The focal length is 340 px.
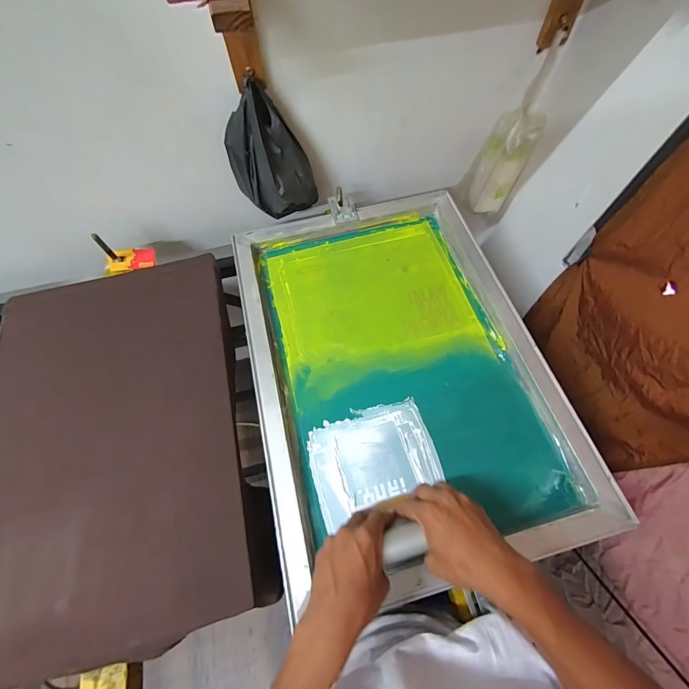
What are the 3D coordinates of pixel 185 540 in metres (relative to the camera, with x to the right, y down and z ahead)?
(-0.238, 0.293, 0.517)

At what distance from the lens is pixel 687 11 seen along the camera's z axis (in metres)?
0.467

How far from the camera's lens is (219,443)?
1.973 ft

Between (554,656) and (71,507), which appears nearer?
(554,656)

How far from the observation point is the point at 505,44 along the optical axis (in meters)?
0.656

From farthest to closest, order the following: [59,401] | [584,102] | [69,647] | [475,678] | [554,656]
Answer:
[584,102]
[59,401]
[69,647]
[475,678]
[554,656]

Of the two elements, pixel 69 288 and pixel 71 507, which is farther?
pixel 69 288

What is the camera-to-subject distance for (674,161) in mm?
511

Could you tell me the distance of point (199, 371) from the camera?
641 millimetres

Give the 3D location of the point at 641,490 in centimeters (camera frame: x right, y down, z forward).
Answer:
(47.1, 23.2, 54.7)

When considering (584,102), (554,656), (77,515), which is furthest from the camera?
(584,102)

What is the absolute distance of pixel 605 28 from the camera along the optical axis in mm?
598

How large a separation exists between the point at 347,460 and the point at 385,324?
24.7 centimetres

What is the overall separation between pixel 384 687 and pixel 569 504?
34.1cm

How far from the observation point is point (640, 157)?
0.572 m

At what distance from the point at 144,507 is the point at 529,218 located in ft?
3.285

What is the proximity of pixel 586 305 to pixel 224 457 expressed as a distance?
30.18 inches

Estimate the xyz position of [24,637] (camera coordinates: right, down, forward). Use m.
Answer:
(-0.405, 0.371, 0.437)

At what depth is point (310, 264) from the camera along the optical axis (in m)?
0.697

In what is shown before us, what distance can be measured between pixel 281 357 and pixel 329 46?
566 millimetres

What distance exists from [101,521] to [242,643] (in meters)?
0.948

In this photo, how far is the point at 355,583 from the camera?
0.326 meters

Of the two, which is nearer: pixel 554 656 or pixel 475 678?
pixel 554 656
